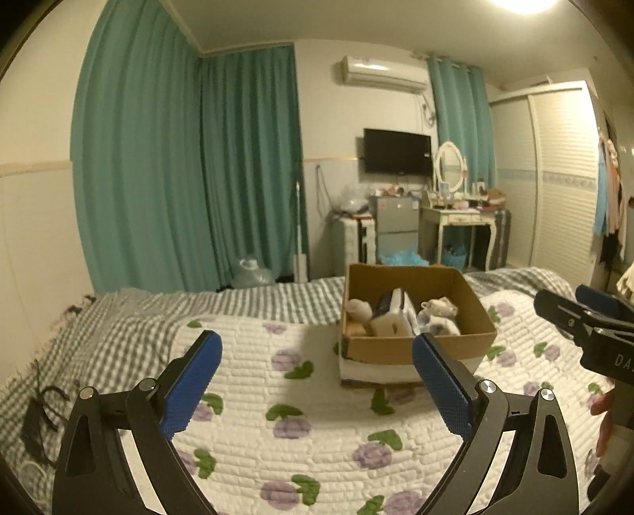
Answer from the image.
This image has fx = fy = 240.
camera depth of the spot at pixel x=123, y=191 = 0.8m
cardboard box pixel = x=383, y=351
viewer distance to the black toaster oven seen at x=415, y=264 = no black toaster oven visible
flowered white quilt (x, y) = x=317, y=428
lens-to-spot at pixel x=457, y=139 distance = 2.0m
